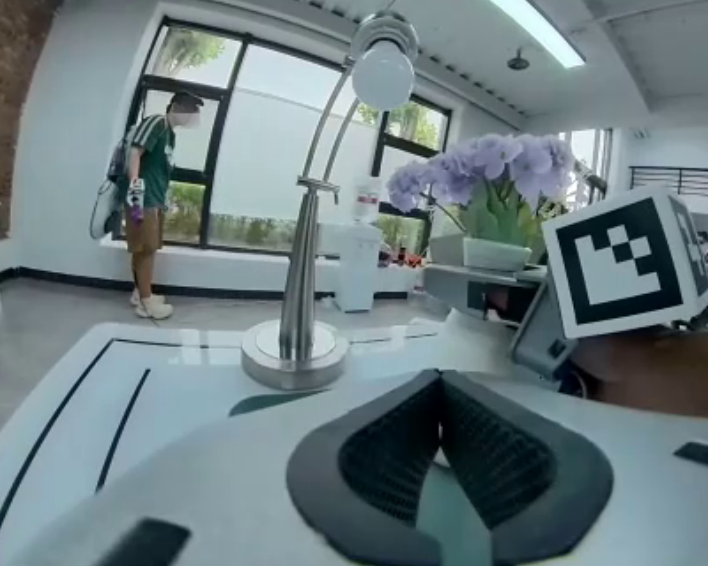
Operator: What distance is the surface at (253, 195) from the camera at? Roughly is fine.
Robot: 259 cm
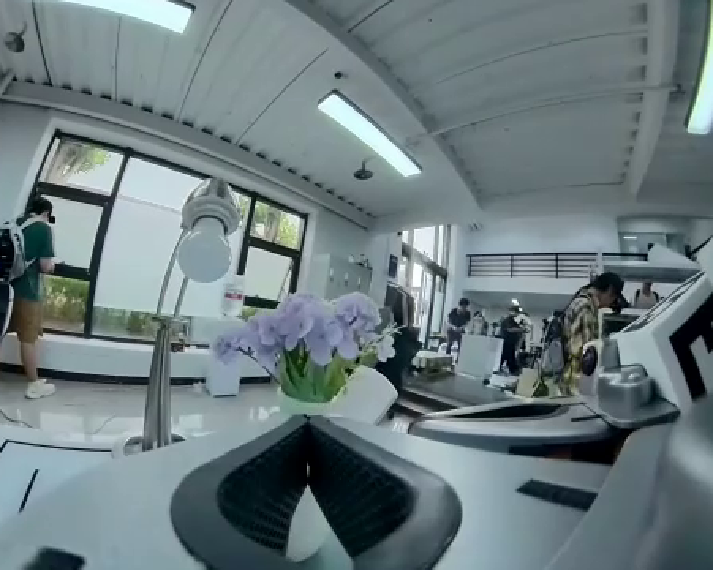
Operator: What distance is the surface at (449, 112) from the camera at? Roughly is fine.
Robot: 179 cm
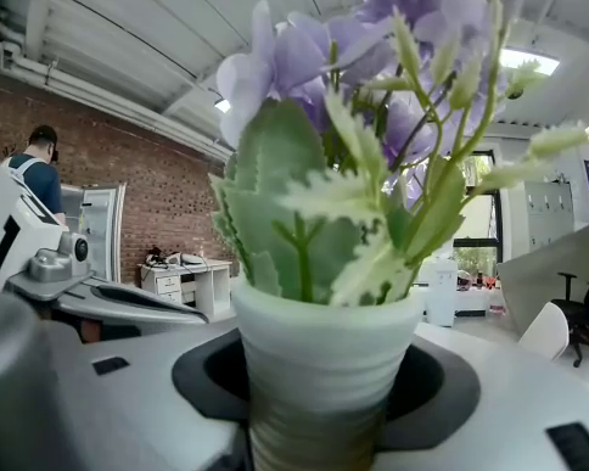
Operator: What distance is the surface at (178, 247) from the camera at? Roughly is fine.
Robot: 259 cm
